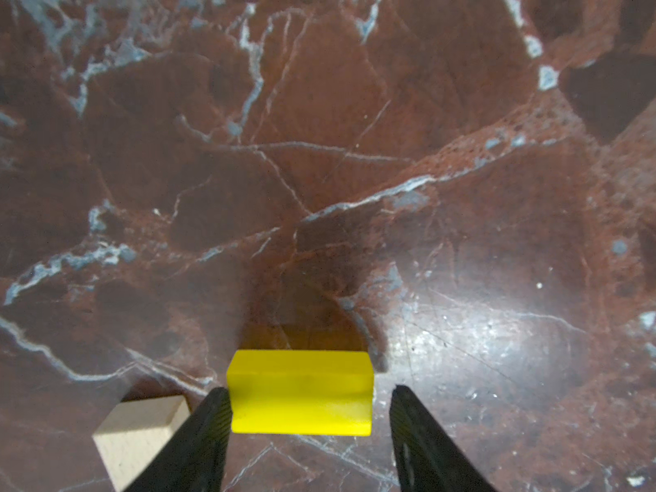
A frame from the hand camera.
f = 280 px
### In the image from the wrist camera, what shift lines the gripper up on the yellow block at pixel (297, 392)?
Left 5 millimetres, up 5 millimetres

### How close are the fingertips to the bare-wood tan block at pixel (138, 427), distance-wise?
~62 millimetres

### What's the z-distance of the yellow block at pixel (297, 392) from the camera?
~92 millimetres

